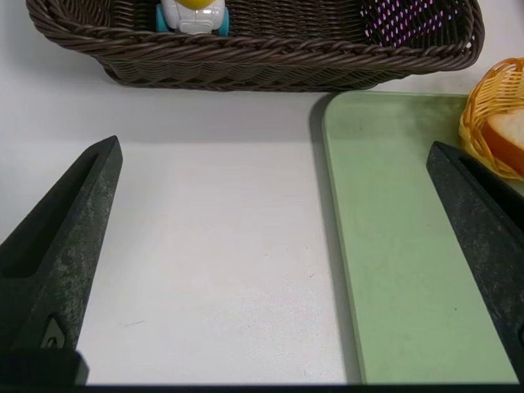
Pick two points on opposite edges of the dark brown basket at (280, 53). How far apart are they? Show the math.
Physical size ≈ 29.4 cm
Edge pixels: (28, 11), (480, 11)
Size in pixels = 480 − 28 = 452 px
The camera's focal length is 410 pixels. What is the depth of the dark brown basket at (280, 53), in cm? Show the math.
Depth = focal length × physical size / size in pixels = 410 × 29.4 / 452 = 26.7 cm
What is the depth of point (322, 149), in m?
0.344
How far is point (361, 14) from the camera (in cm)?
39.0
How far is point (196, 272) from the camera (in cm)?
28.8
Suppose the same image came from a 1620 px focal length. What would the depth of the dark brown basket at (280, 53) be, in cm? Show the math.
Depth = focal length × physical size / size in pixels = 1620 × 29.4 / 452 = 105.4 cm
